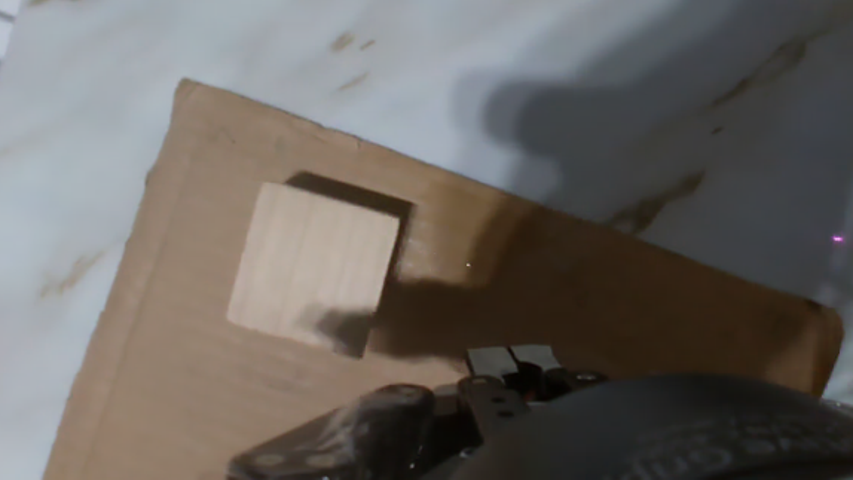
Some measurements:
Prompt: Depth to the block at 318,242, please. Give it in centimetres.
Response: 22.6

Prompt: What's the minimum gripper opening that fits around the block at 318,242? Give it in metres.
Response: 0.047

